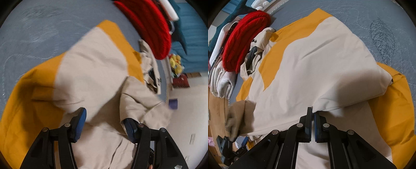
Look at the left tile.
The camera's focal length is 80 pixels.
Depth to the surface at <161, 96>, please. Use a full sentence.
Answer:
The surface at <161, 96> appears at a camera distance of 0.704 metres.
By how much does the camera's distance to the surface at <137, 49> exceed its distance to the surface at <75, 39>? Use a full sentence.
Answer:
Depth-wise, the surface at <137, 49> exceeds the surface at <75, 39> by 0.225 metres.
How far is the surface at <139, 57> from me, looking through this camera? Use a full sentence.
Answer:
The surface at <139, 57> sits 0.300 metres from the camera.
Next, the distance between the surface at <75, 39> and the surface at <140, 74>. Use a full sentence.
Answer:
Taking depth into account, the surface at <75, 39> and the surface at <140, 74> are 0.248 metres apart.
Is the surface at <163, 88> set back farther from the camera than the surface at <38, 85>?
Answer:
Yes
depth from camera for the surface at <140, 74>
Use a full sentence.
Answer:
The image puts the surface at <140, 74> at a depth of 0.276 metres.
